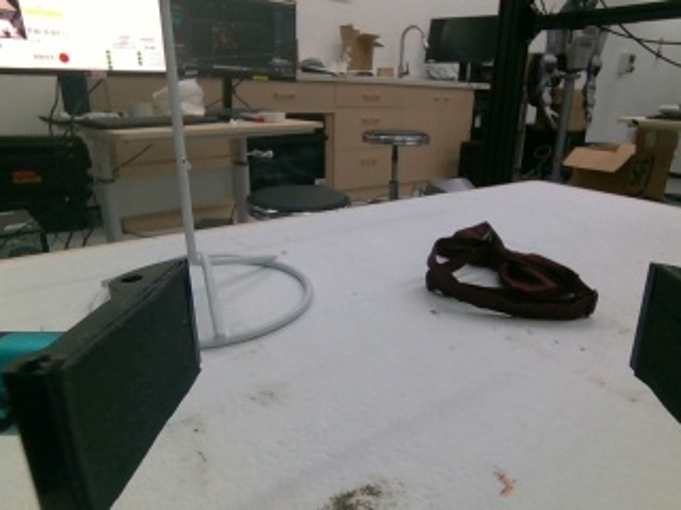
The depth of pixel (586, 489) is 0.16 m.
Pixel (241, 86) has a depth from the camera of 2.62 m.
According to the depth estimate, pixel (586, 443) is 0.18 m from the camera.
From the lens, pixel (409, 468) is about 0.17 m away.
